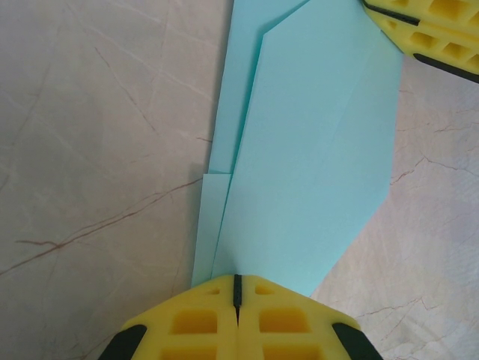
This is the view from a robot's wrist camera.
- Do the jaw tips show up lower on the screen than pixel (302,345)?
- No
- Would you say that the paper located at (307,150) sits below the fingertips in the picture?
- No
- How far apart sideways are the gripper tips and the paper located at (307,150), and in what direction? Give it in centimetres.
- Right by 2.5 cm
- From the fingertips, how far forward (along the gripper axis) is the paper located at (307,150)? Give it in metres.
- 0.030 m
